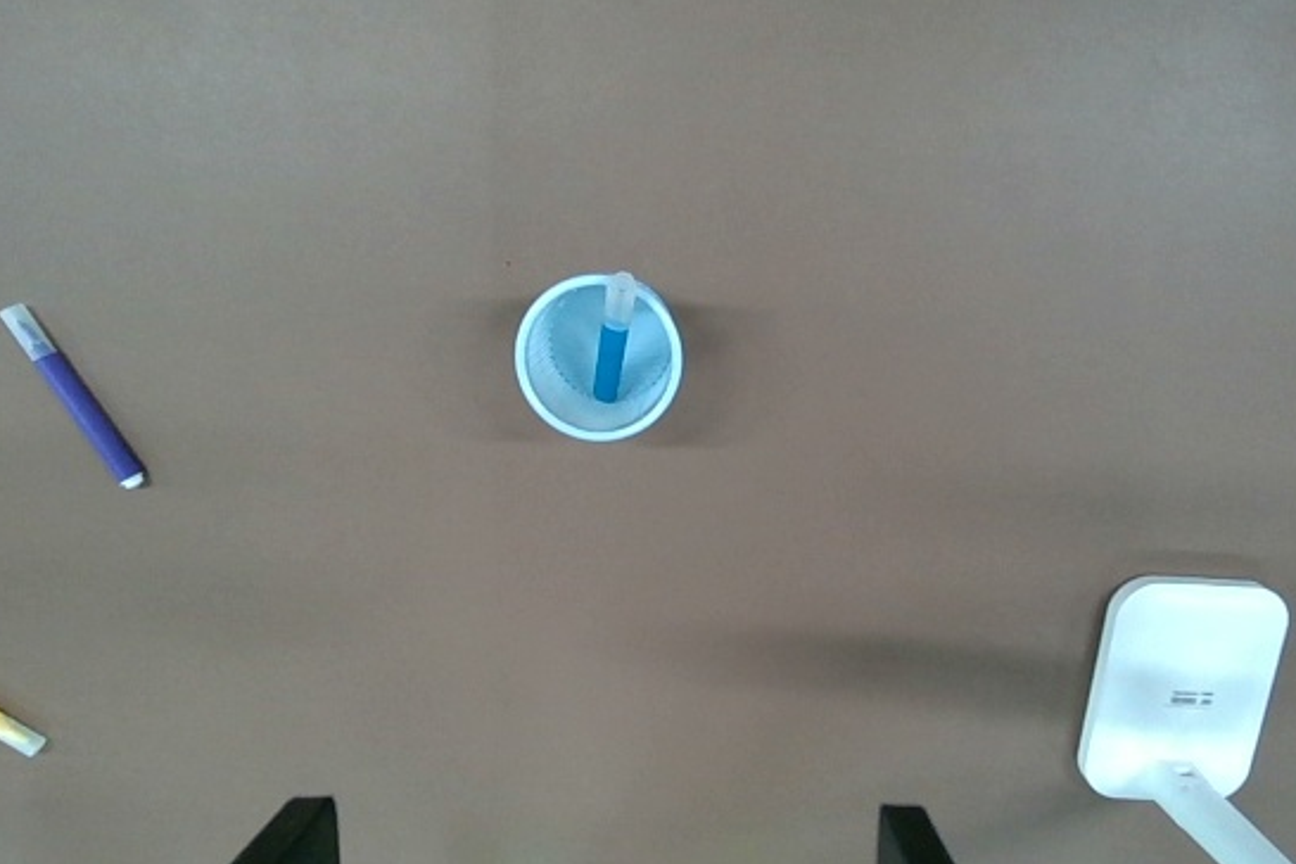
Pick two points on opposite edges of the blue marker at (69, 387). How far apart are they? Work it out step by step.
Physical size ≈ 13.7 cm
Edge pixels: (11, 306), (140, 486)
Size in the image = sqrt((140 - 11)^2 + (486 - 306)^2) = 221 px
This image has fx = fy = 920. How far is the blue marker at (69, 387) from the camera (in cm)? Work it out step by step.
Depth = focal length * physical size / size in the image = 920 * 13.7 / 221 = 57.0 cm
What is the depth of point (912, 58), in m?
0.542
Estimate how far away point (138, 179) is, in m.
0.566
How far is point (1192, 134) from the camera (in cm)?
55.2
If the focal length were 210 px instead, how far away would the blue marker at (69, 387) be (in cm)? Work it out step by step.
Depth = focal length * physical size / size in the image = 210 * 13.7 / 221 = 13.0 cm
